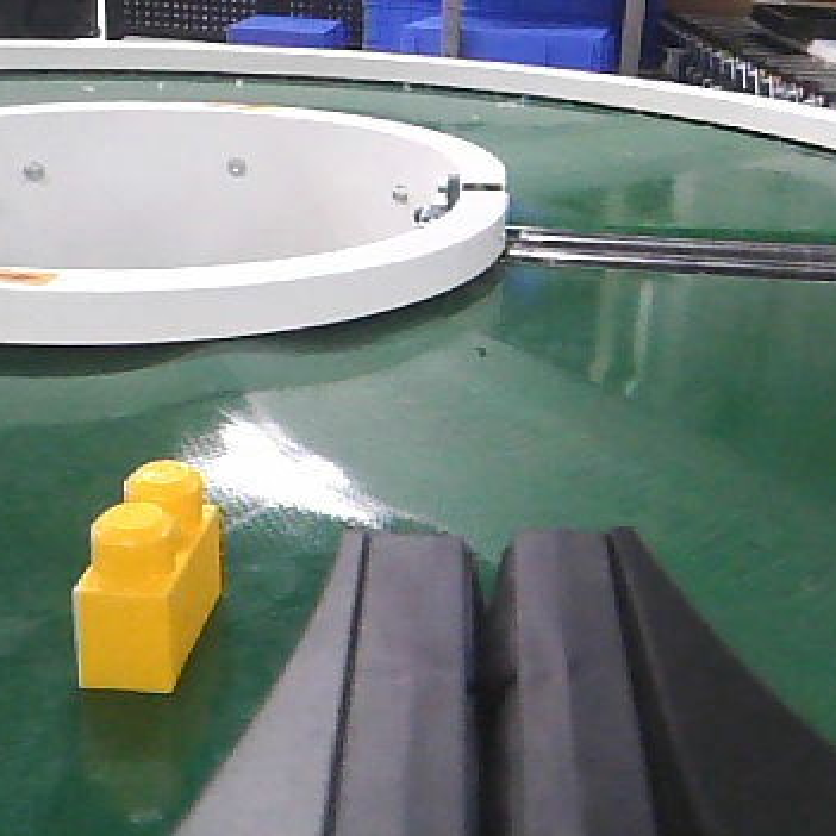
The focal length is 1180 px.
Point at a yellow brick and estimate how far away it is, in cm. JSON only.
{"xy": [148, 579], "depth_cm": 39.1}
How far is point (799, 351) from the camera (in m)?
0.731
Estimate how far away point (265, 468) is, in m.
0.546
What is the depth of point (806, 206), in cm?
110.2
